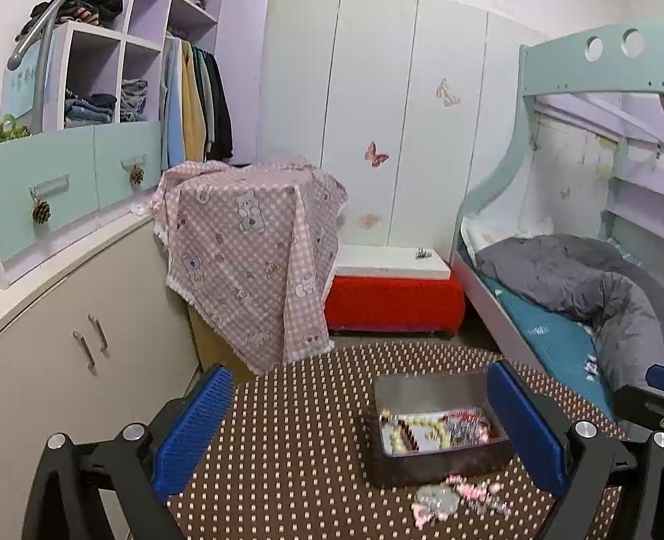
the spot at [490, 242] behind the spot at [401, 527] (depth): 4.2 ft
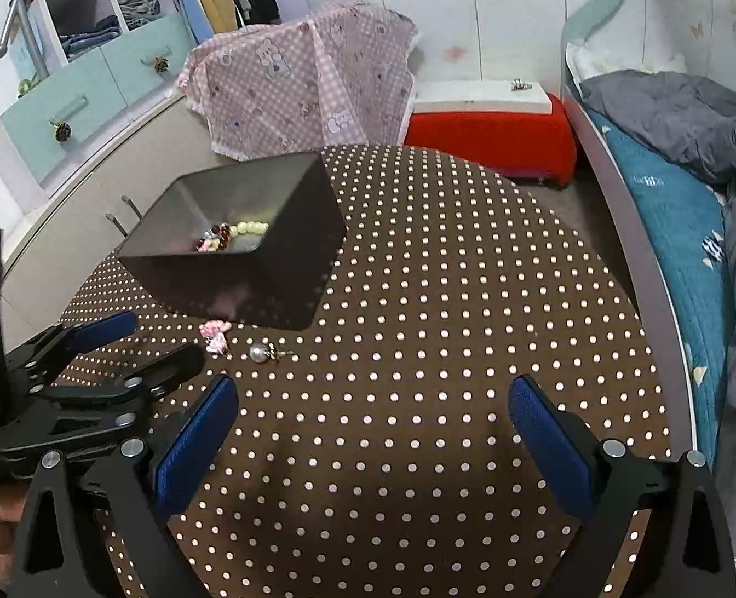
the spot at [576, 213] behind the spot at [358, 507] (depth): 3.3 ft
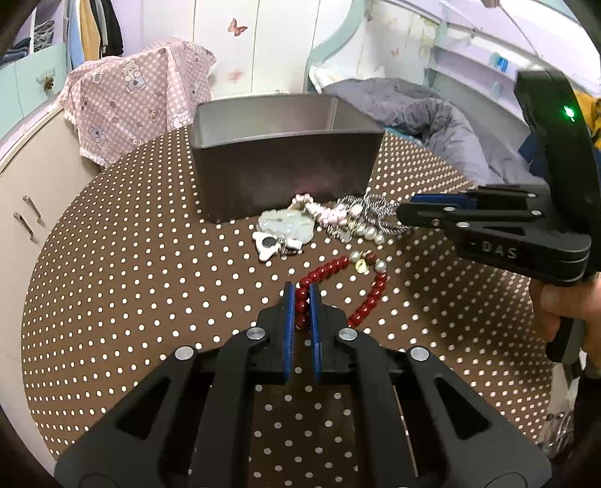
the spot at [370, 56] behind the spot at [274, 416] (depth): 4.1 ft
